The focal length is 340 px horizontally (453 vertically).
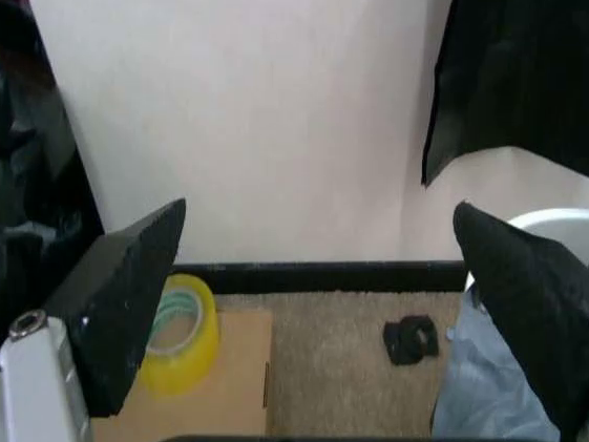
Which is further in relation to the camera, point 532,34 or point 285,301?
point 285,301

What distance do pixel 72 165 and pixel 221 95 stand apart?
0.727 feet

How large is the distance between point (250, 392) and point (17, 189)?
0.323 metres

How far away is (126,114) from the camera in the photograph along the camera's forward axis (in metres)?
0.457

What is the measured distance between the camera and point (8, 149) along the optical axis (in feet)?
1.216

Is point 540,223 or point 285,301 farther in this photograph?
point 285,301

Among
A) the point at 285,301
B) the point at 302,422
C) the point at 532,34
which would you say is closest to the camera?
the point at 532,34

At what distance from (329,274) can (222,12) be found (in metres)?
0.353

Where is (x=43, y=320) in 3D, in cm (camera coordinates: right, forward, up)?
(-5.1, 6.9, -1.5)

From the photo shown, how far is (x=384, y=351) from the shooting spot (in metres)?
0.546

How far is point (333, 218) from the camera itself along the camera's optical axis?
0.546 m

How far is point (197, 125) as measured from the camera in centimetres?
46.7

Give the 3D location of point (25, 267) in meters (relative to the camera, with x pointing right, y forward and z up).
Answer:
(-0.296, 0.371, -0.038)

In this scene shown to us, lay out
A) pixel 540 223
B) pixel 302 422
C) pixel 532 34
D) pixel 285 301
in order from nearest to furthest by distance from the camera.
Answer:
pixel 540 223
pixel 532 34
pixel 302 422
pixel 285 301

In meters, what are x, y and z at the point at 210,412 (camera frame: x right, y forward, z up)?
(-0.106, 0.431, -0.181)

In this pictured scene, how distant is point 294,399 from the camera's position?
1.653 feet

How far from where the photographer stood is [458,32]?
0.347 metres

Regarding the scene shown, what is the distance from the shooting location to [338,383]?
1.691 ft

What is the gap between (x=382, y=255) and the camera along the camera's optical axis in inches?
22.94

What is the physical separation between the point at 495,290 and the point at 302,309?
0.505 m

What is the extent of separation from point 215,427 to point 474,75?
43.8cm

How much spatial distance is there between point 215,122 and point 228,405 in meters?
0.280

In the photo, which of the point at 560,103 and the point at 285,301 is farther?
the point at 285,301
